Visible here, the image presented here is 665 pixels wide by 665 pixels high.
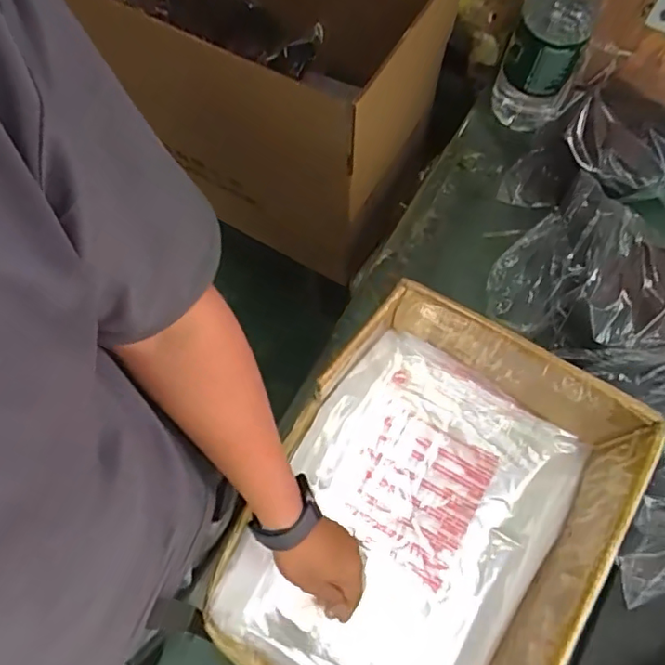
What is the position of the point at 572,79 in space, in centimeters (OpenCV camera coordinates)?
(30.5, -32.1, 71.7)

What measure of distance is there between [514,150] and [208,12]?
0.57m

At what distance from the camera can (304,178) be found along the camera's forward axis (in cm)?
84.2

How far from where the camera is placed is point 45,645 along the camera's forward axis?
0.32m

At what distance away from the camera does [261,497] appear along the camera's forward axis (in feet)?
1.73

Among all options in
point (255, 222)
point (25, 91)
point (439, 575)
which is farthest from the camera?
point (255, 222)

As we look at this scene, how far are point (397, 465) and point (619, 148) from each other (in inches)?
19.18

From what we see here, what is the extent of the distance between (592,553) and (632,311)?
0.30 metres

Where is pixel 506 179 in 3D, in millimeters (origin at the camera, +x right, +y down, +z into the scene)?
(252, -220, 818)

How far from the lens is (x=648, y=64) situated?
70.7 cm

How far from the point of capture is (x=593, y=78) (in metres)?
0.73

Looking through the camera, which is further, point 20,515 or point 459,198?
point 459,198

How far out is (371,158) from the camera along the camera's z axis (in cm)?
121.0

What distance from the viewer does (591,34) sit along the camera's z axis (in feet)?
2.17

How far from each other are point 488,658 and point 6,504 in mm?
545

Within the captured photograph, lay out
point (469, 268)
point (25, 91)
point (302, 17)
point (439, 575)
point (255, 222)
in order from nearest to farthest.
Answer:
1. point (25, 91)
2. point (439, 575)
3. point (469, 268)
4. point (302, 17)
5. point (255, 222)

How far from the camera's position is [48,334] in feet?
0.80

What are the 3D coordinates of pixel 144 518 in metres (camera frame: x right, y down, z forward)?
(-0.122, 0.122, 0.383)

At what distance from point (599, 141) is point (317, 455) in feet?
1.75

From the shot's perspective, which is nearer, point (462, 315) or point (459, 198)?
point (462, 315)

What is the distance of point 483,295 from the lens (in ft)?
2.56

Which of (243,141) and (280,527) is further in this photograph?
(243,141)

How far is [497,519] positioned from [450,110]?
2.263 ft
